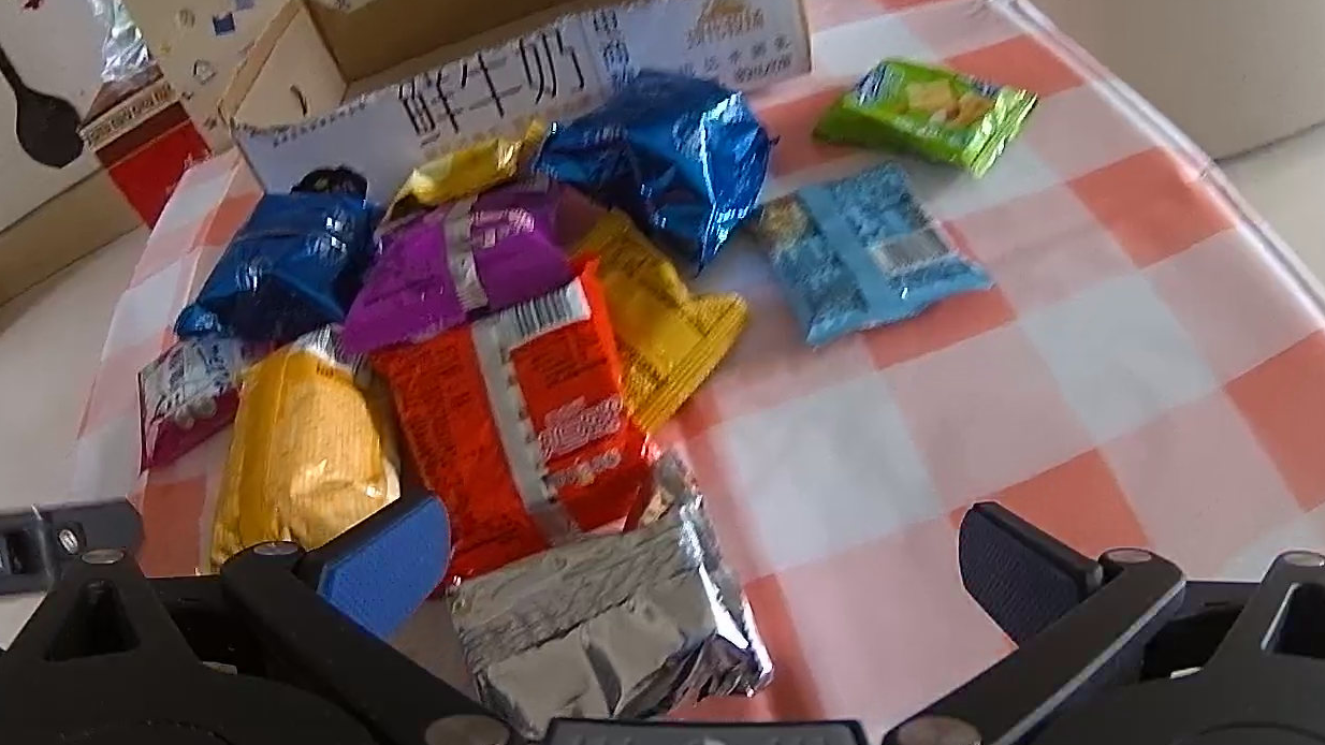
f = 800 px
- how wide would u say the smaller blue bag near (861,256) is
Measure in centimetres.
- ~6.2 centimetres
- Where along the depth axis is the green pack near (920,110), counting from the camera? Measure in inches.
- ~13.1 inches
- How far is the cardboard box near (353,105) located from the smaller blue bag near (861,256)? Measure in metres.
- ~0.235 metres
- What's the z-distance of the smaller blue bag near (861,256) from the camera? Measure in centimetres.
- ~27.9 centimetres
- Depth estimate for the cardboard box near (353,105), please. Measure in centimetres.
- ~33.3 centimetres
